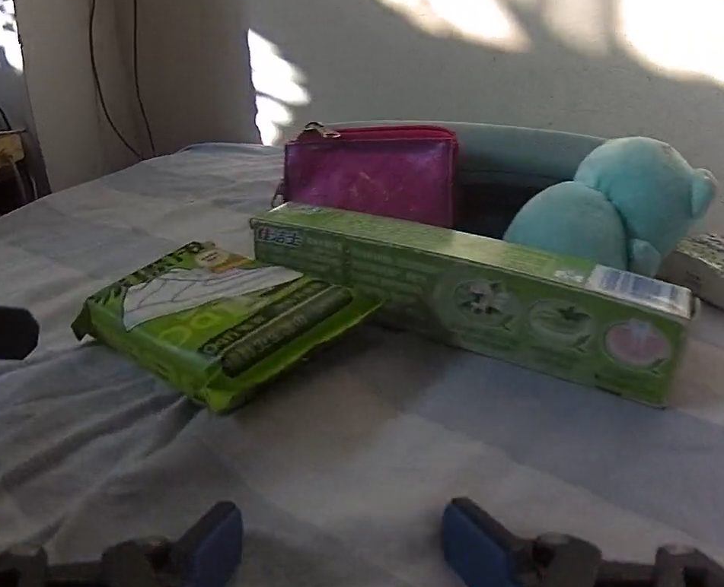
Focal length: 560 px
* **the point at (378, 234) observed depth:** 245mm
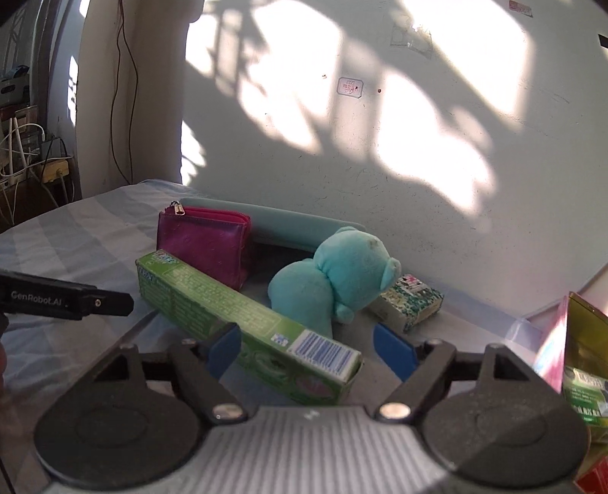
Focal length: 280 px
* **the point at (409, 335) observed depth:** 249mm
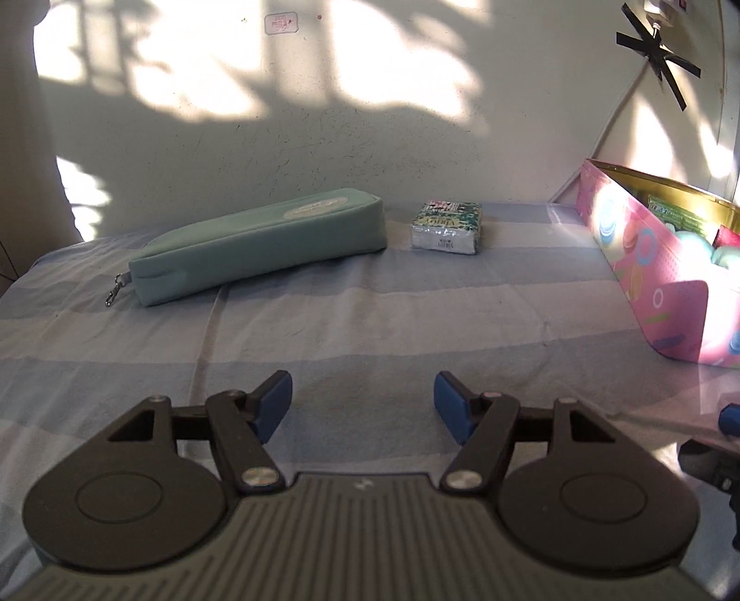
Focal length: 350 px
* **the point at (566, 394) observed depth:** 152mm
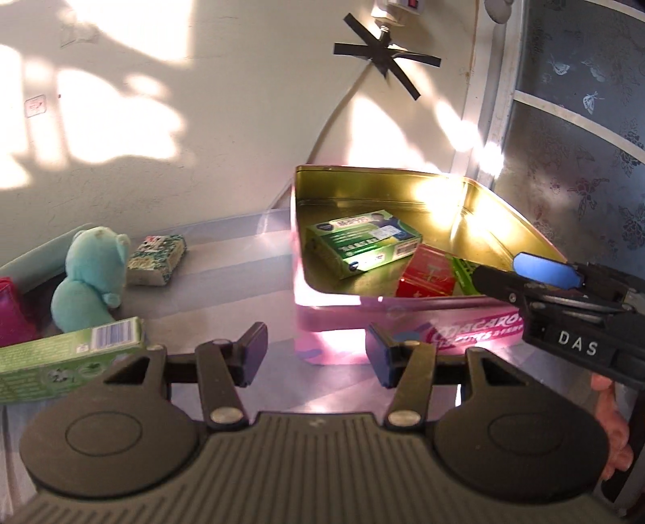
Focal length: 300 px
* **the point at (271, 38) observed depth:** 311mm
